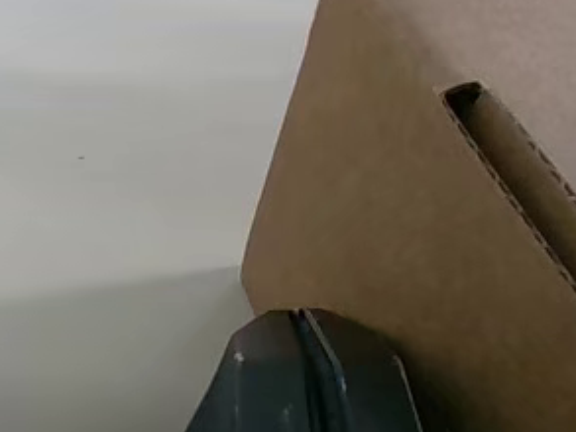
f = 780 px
**Question:** Can you tell how far the point at x=527, y=397 is from the camera?
**Answer:** 67 mm

**Question:** dist the point at x=527, y=397 to the point at x=510, y=162?
**Answer:** 23 mm

**Question:** Now find how far the point at x=394, y=14 is from the point at x=531, y=177.
**Answer:** 26 mm

**Question:** The point at x=531, y=177 is less than 45 mm from camera, true? Return a boolean.
**Answer:** False

**Question:** Between the point at x=394, y=14 and the point at x=183, y=338, how much farther out is the latter?
**Answer:** 28 mm

